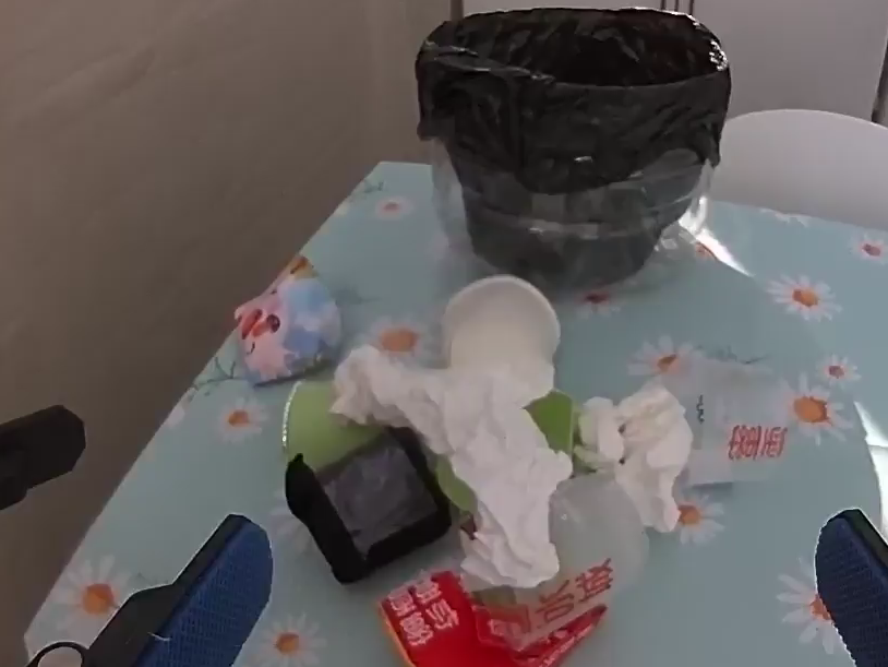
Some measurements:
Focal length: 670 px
(1) Locate a red wrapper and estimate the distance from the camera (inches).
Solution: (495, 655), 11.8 inches
(2) Give a pixel on the white paper cup, and its distance along the optical axis in inches.
Solution: (502, 322), 15.5 inches
(3) How wide should I open the fingers to get around the black bag at (573, 120)?
Solution: That'd be about 7.6 inches.
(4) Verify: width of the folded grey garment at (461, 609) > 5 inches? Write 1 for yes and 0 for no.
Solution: I can't see the folded grey garment here.
